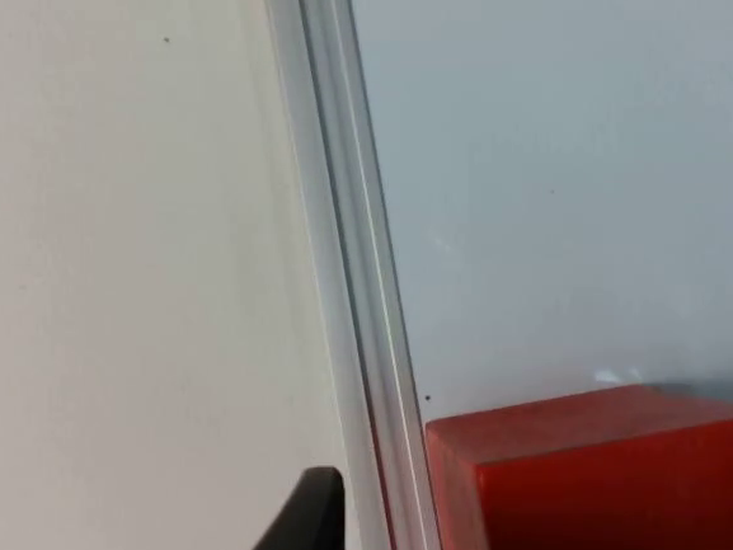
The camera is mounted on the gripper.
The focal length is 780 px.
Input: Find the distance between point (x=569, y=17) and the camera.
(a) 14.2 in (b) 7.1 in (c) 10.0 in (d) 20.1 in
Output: b
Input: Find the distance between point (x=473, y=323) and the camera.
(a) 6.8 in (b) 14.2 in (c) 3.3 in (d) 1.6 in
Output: a
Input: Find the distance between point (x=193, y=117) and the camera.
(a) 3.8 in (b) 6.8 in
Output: b
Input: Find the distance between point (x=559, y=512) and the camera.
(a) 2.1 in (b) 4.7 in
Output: b
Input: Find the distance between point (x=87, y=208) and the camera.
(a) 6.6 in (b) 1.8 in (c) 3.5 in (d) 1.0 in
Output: a
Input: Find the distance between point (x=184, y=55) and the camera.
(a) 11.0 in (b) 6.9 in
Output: b
